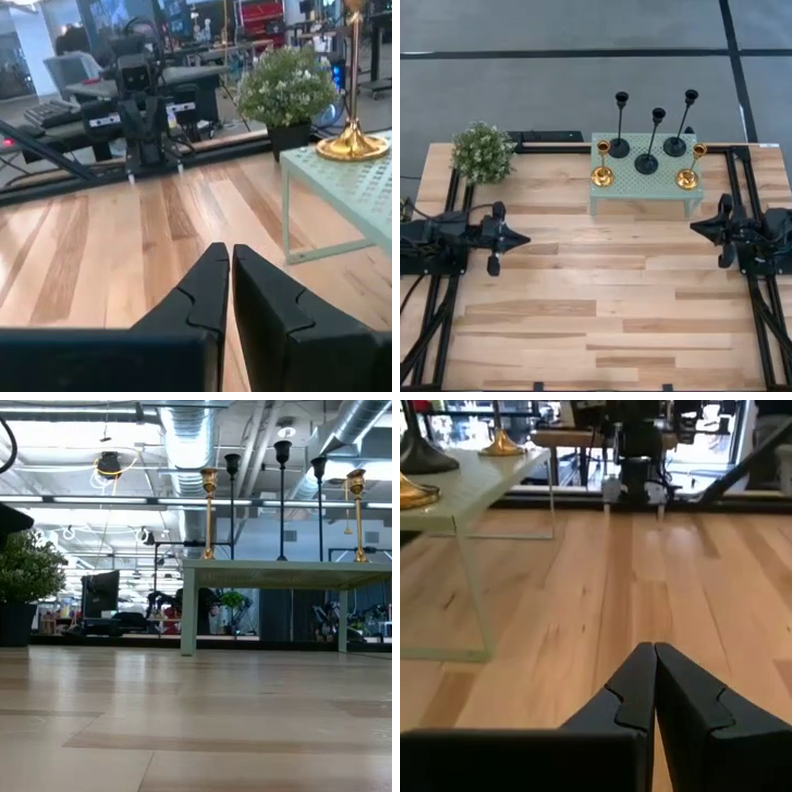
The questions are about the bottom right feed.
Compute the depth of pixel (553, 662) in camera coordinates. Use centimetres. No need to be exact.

About 34 cm.

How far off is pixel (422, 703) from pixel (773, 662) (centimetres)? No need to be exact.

About 31 cm.

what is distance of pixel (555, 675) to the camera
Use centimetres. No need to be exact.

About 32 cm.

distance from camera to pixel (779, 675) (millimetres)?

About 308 mm.

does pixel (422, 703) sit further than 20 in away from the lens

No.

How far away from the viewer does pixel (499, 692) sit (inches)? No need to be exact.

About 12 in.

